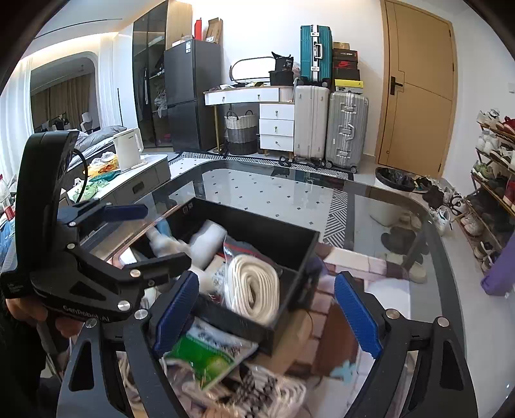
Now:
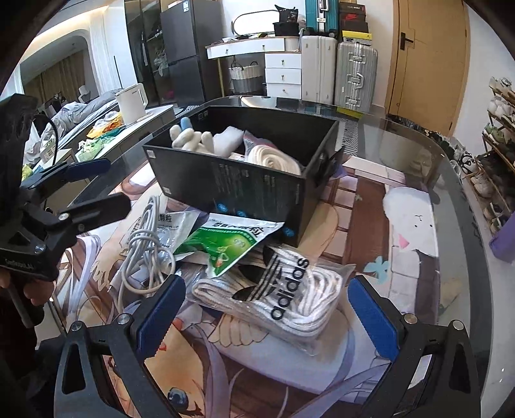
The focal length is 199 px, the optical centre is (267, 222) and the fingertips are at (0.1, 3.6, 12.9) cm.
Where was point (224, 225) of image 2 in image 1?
[207, 339]
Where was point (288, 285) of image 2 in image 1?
[259, 397]
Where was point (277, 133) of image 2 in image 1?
[260, 231]
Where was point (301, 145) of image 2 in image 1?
[281, 251]
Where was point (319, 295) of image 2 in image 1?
[284, 406]
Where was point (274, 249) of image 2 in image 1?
[249, 365]
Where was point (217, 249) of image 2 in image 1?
[201, 368]
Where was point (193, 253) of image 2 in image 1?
[180, 362]
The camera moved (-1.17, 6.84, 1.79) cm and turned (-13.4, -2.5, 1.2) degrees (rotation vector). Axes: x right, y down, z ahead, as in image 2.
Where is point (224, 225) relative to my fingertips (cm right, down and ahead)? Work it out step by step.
Same point in image 1: (207, 339)
Lens distortion: too large to triangulate
Depth by eye ≈ 15.8 cm
Right of the camera = (x - centre x) · depth / focal length = (224 - 267) · 15.8 / 199 = -3.4 cm
Down from the camera = (y - centre y) · depth / focal length = (225 - 222) · 15.8 / 199 = 0.2 cm
Offset = (right, down, depth) - fingertips = (-3.4, 0.2, 15.8) - (0.1, 3.6, 12.9) = (-3.5, -3.4, 2.9) cm
If I closed now, would that point be between the fingertips? no
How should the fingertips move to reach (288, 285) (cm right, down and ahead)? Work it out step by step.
Same point in image 1: (259, 397)
Lens distortion: too large to triangulate
Depth by eye ≈ 12.1 cm
Right of the camera ≈ 1.3 cm
Down from the camera ≈ 4.0 cm
Offset = (right, down, depth) - fingertips = (1.3, 4.0, 12.1) - (0.1, 3.6, 12.9) = (1.2, 0.4, -0.8) cm
If I closed now, would that point be between the fingertips? yes
